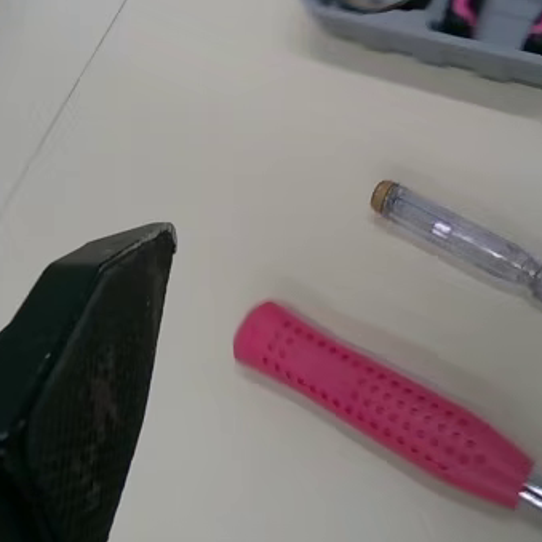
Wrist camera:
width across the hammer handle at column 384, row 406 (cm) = 2
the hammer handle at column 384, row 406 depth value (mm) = 192
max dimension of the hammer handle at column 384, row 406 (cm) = 10
